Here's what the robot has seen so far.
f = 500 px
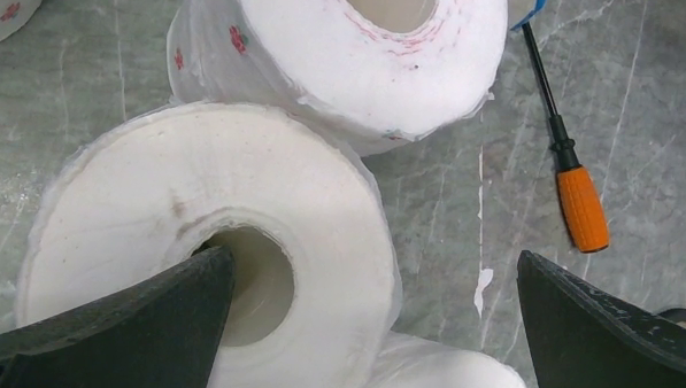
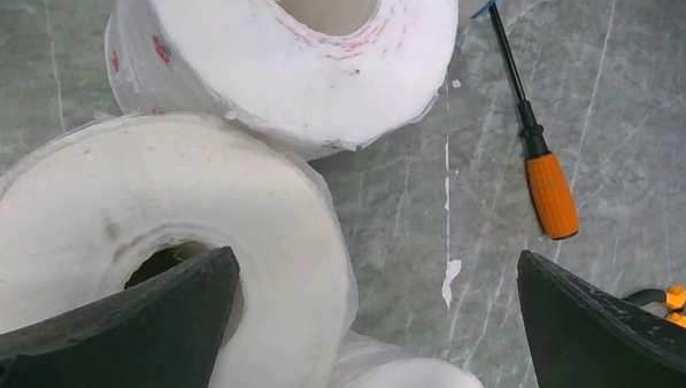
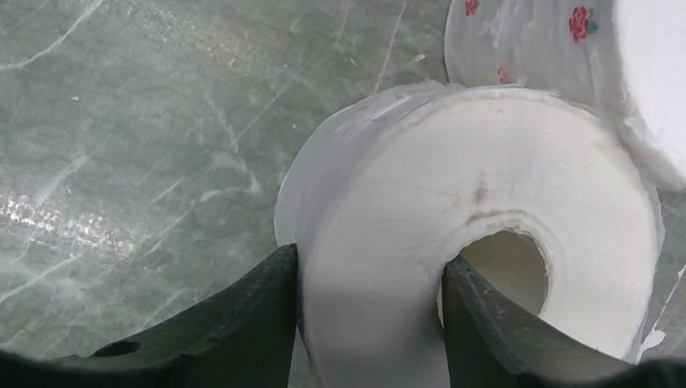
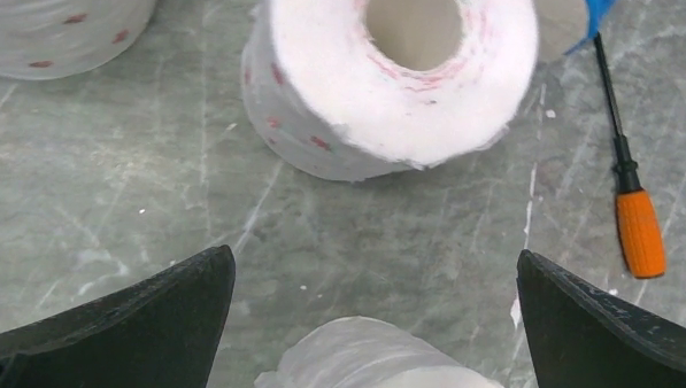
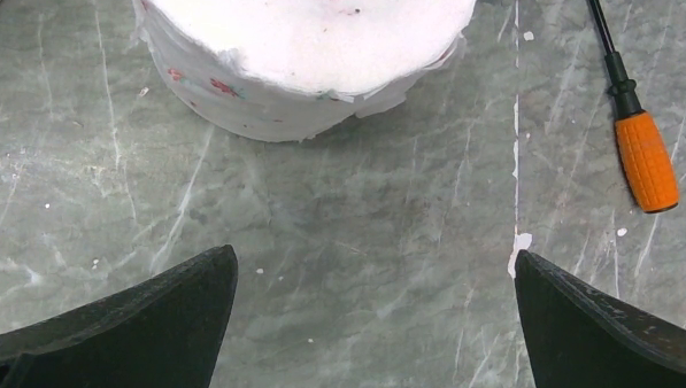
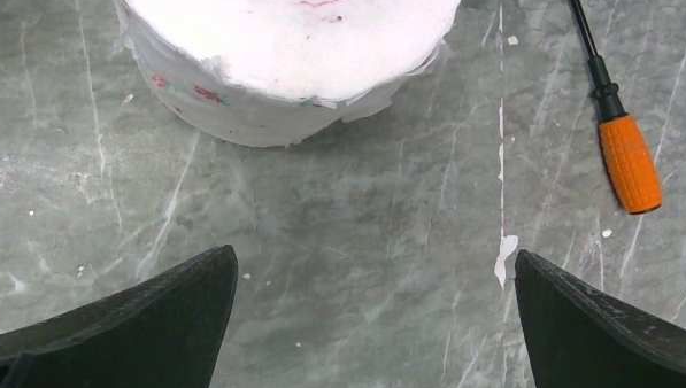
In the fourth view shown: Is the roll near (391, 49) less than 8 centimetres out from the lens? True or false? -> false
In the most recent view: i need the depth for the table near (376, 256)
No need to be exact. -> about 27 centimetres
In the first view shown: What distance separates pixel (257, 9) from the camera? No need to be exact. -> about 15 centimetres
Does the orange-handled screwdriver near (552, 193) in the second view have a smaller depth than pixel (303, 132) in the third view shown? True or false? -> false
